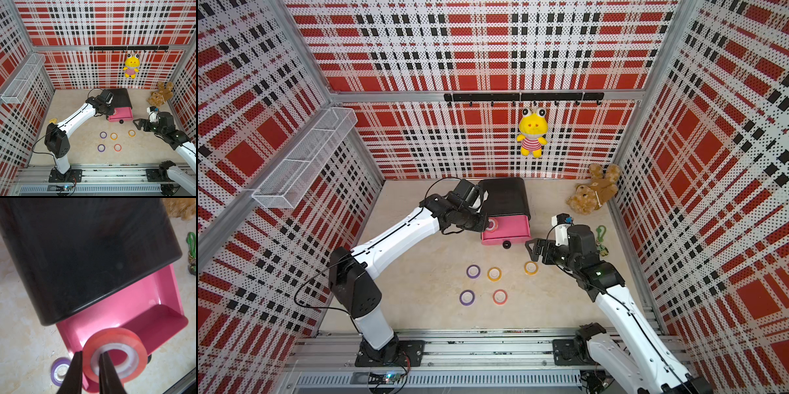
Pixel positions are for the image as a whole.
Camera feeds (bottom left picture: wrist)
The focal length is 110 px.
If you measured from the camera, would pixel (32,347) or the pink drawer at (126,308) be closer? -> The pink drawer at (126,308)
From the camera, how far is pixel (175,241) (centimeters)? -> 13.5 cm
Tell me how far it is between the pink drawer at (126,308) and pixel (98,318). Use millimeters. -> 48 mm
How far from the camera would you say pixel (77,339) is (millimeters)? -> 142 mm
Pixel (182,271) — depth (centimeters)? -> 39.7 cm
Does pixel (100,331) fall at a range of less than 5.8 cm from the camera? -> No
